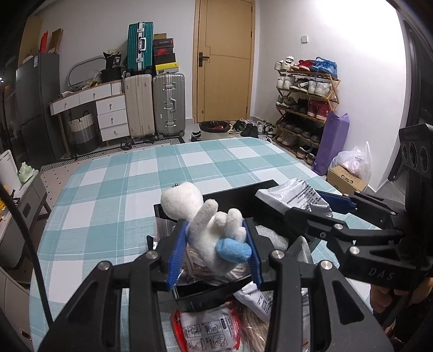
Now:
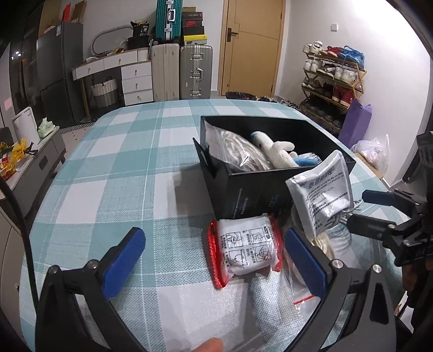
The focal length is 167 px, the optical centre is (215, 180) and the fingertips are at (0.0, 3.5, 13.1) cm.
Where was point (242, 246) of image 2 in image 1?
[201, 336]
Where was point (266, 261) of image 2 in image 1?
[223, 347]
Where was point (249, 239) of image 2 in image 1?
[207, 330]
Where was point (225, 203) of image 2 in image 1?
[183, 305]
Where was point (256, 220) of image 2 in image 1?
[214, 312]
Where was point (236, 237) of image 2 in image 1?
[196, 329]
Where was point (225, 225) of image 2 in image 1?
[186, 318]
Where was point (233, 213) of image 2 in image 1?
[191, 308]
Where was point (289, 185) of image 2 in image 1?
[237, 297]
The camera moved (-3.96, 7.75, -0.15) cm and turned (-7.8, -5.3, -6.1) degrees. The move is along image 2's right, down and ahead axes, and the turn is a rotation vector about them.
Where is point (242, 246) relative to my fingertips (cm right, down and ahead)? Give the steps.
Match in image 1: (201, 336)
Lens distortion: too large to triangulate
Estimated depth: about 12.8 cm
Right of the camera: about 2.2 cm
Down from the camera: about 5.5 cm
Offset = (right, down, depth) - fingertips = (2.2, 5.5, 12.8) - (0.0, 3.5, 13.1) = (2.2, 2.0, -0.3) cm
Is that point where the fingertips would close? no
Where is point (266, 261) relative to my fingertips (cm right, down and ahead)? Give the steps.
Match in image 1: (223, 347)
Lens distortion: too large to triangulate
Estimated depth: about 11.7 cm
Right of the camera: about 4.1 cm
Down from the camera: about 6.5 cm
Offset = (right, down, depth) - fingertips = (4.1, 6.5, 11.7) - (0.0, 3.5, 13.1) = (4.1, 3.0, -1.4) cm
Is that point where the fingertips would close? no
